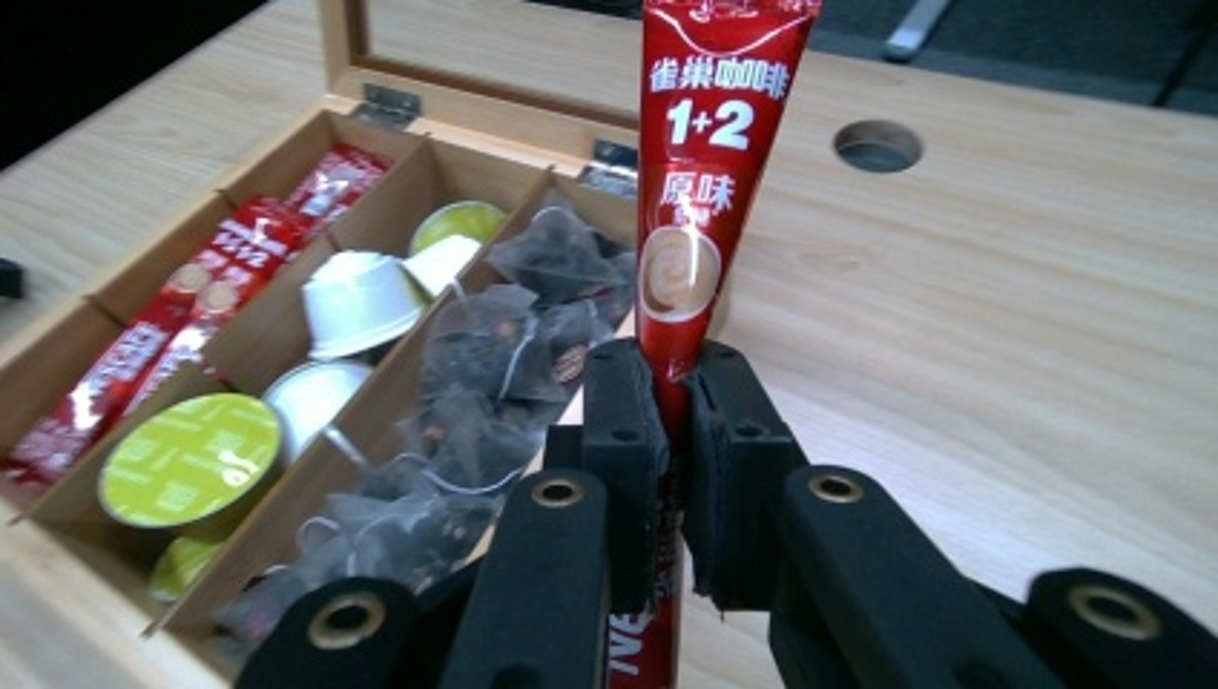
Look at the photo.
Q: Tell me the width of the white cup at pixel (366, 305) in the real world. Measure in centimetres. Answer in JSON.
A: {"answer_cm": 4.4}
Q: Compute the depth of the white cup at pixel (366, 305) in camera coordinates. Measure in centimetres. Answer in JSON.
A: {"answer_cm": 24.2}
